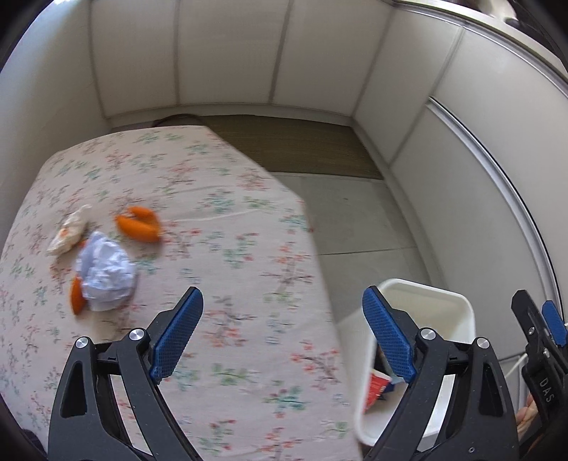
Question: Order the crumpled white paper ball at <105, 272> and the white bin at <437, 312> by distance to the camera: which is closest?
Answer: crumpled white paper ball

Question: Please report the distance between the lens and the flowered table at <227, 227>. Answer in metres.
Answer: 0.268

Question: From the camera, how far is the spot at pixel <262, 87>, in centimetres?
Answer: 76.2

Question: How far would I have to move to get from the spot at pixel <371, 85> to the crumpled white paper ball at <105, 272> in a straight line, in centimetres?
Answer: 104.3

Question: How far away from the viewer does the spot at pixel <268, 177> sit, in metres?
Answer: 0.346

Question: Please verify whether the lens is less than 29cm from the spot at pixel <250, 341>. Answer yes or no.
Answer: Yes.

